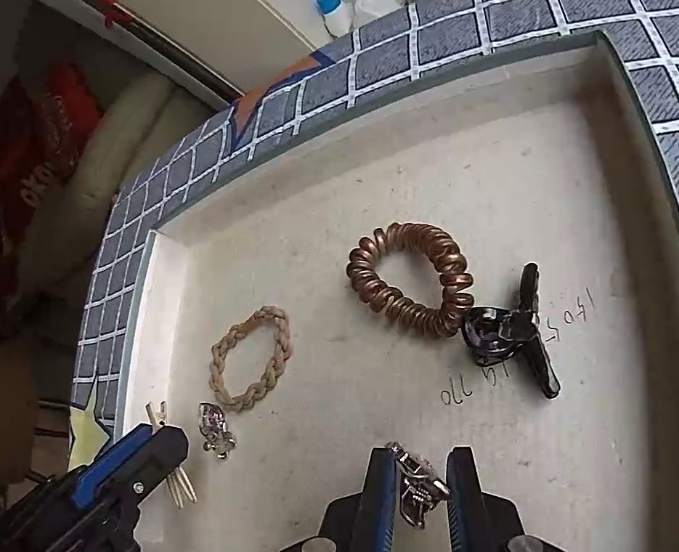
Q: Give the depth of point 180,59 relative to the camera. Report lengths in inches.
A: 40.9in.
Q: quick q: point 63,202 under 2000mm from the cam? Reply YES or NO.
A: YES.
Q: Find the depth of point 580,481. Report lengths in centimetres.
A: 11.0cm.
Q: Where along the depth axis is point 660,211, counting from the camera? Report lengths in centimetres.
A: 11.4cm.
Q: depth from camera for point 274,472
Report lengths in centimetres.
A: 18.7cm.
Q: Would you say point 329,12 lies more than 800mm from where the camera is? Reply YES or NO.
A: YES.
